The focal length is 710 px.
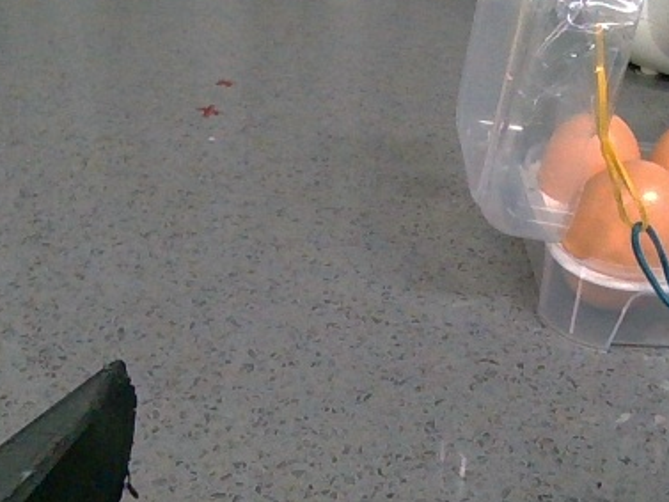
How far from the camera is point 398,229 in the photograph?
1.036ft

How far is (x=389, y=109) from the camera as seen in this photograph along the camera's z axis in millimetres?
434

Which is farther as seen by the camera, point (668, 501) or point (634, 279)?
point (634, 279)

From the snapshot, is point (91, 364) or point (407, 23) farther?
point (407, 23)

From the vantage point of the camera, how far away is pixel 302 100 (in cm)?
44.3

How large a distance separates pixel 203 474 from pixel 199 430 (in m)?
0.02

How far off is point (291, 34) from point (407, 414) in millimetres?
408

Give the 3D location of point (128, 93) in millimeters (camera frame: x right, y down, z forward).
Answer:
(-127, -98, 442)

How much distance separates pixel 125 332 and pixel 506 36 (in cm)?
16.4

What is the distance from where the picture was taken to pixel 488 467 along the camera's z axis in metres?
0.21

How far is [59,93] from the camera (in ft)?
1.44

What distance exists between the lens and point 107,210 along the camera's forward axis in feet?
1.06

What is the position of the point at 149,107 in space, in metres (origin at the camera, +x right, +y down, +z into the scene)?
(-0.110, -0.086, 0.424)

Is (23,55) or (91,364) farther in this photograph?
(23,55)

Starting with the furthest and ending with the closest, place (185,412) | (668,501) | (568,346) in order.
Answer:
1. (568,346)
2. (185,412)
3. (668,501)

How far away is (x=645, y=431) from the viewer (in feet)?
0.72

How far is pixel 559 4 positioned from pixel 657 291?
0.320ft

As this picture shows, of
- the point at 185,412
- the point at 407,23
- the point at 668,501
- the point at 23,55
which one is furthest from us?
the point at 407,23

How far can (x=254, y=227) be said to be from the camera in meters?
0.31

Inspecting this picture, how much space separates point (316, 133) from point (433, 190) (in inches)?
3.43

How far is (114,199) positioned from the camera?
1.088 feet

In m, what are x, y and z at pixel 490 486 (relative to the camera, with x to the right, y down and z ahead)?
(0.045, 0.067, 0.201)
